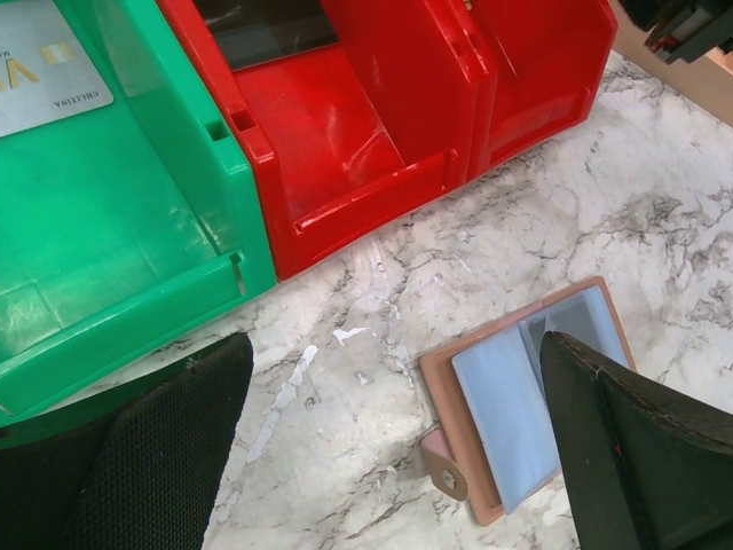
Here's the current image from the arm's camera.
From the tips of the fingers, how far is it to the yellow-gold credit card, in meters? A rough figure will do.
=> Around 0.21 meters
